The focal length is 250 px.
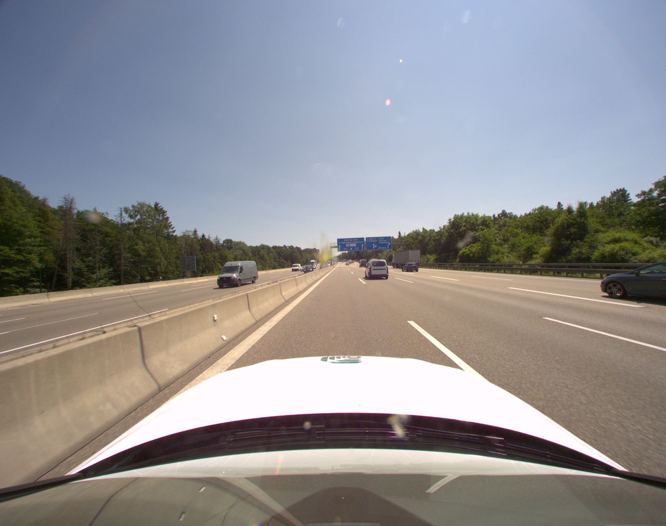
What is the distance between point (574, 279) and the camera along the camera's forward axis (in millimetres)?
17422

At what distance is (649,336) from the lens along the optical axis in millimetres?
4734

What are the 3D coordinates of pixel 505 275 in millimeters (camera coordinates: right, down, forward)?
(15419, 1289, 22944)

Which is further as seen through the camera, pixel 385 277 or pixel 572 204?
pixel 572 204

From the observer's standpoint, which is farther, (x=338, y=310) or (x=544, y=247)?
(x=544, y=247)

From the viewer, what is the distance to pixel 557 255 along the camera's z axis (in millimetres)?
27235

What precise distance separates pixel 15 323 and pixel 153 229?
58956 mm

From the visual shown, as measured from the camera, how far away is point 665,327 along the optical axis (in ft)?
17.4

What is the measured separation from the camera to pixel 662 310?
275 inches

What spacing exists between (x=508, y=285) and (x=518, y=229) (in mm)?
68548

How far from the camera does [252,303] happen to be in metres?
6.83

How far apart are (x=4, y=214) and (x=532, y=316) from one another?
205 ft

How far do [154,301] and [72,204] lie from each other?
53.2 metres

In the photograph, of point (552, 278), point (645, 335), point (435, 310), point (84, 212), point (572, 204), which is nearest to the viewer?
point (645, 335)

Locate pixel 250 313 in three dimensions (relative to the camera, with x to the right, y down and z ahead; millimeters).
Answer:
(-2286, 1338, 6516)

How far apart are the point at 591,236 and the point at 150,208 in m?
79.1

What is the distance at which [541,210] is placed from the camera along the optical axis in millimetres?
57995

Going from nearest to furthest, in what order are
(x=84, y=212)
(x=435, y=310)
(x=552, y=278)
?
(x=435, y=310), (x=552, y=278), (x=84, y=212)

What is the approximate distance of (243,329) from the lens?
18.5 ft

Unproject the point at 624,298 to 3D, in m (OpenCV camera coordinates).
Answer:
(10.56, 1.33, 9.17)

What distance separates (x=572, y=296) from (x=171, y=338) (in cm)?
1313

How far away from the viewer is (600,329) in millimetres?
5210

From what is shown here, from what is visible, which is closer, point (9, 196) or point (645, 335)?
point (645, 335)
